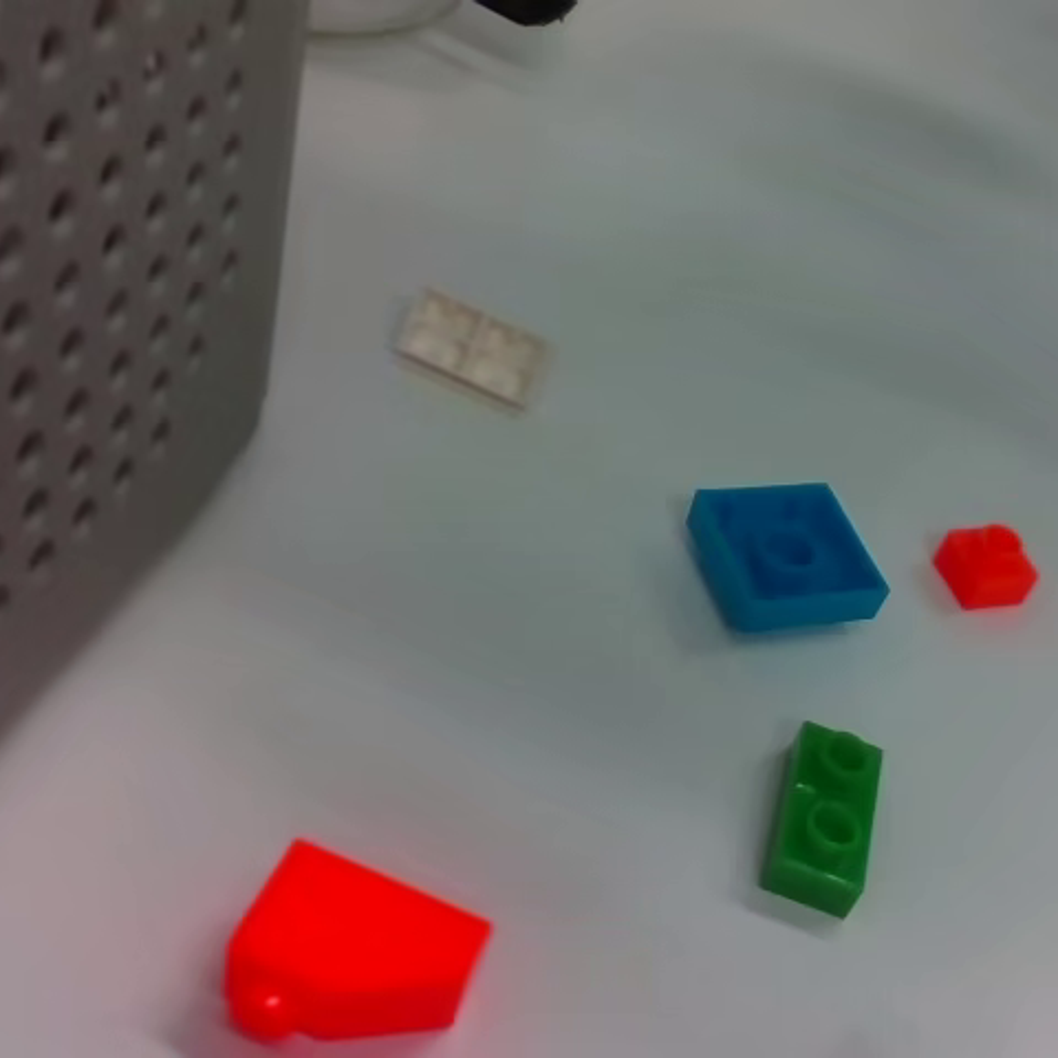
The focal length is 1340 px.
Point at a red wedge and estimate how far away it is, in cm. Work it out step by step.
Position in the image: (353, 942)
Opposite edges: (238, 923), (457, 1012)
Apparent size = sqrt((457 - 238)^2 + (1012 - 923)^2) = 236 px
Real size: about 3.3 cm
Distance from the camera = focal length * real size / apparent size = 1340 * 3.3 / 236 = 18.7 cm
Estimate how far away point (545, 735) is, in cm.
23.8
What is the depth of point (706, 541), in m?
0.272
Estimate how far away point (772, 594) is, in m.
0.265
